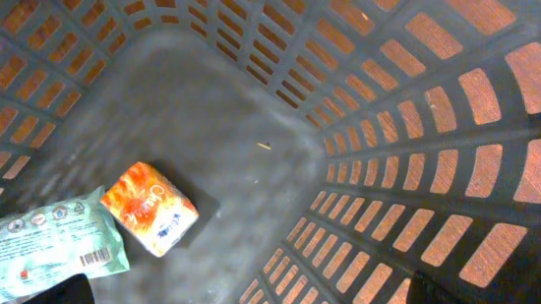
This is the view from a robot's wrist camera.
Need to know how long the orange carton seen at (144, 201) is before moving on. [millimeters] approximately 75 millimeters
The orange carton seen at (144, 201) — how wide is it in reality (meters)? approximately 0.054 meters
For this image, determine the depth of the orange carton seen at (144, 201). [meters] approximately 0.282 meters
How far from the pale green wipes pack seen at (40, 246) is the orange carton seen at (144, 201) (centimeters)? approximately 9.5 centimeters
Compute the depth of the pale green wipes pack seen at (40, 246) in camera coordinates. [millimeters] approximately 272 millimeters
